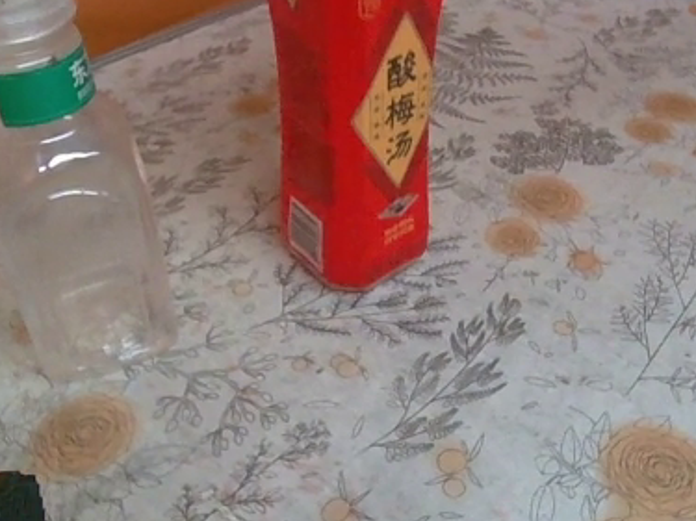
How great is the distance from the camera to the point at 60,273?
0.872ft

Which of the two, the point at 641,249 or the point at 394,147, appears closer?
the point at 394,147

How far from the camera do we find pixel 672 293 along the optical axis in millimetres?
338

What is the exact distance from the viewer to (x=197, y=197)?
40.1cm

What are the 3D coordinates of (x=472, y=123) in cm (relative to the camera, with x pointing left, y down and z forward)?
(-7.9, -8.7, 45.5)

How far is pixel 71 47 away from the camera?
0.769 ft

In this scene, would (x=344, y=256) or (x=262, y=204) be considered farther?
(x=262, y=204)

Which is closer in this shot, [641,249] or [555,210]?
[641,249]

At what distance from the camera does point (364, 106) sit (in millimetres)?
276

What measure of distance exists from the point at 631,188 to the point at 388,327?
0.577 ft

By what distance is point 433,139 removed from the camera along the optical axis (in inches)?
17.33

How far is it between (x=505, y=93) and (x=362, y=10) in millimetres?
256

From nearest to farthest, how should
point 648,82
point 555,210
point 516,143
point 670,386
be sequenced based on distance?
point 670,386 < point 555,210 < point 516,143 < point 648,82

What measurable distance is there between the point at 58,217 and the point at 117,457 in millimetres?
93

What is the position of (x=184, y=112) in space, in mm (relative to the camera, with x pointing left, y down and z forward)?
(104, -95, 468)

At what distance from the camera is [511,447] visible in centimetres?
27.6

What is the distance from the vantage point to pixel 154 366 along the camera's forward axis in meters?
0.310

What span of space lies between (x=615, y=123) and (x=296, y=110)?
0.249 metres

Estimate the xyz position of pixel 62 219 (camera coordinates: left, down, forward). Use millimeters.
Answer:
(98, -14, 252)

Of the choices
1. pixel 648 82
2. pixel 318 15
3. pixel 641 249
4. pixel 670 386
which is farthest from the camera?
pixel 648 82

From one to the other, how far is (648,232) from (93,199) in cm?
27.1

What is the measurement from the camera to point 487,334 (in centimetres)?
32.0
